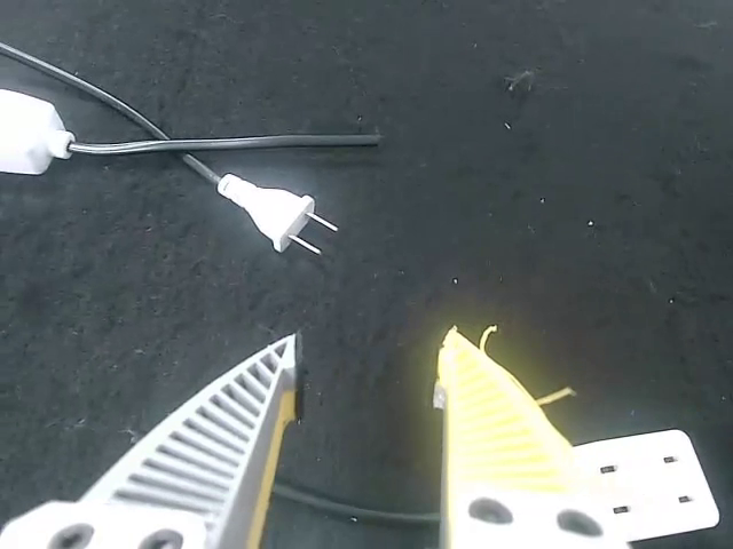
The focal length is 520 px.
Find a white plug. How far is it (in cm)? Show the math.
Pixel: (34, 136)
Opposite edges: (37, 98), (37, 174)
Size in the image = 174 - 98 = 76 px
Actual size ≈ 3.3 cm
Depth = focal length · actual size / size in the image = 520 · 3.3 / 76 = 22.6 cm
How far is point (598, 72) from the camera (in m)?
0.291
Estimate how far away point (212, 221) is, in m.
0.231
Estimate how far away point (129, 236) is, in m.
0.225
